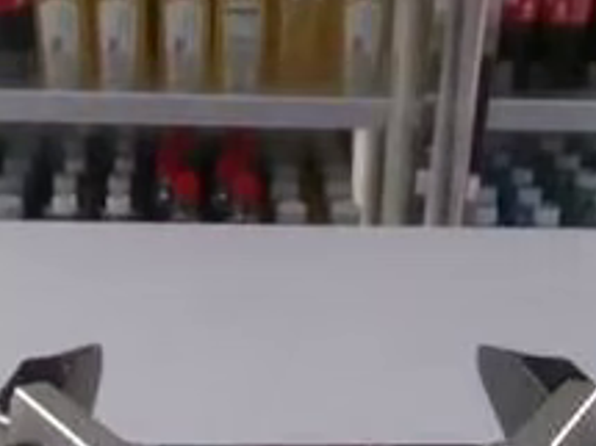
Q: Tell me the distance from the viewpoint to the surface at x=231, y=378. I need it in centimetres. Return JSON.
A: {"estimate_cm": 45.3}
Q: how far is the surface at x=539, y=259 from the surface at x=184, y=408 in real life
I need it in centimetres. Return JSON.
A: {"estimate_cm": 26.9}
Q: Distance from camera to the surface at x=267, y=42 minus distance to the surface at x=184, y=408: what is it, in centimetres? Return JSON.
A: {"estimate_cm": 68.6}
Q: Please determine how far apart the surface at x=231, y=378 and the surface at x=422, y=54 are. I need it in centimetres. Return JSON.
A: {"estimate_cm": 66.7}
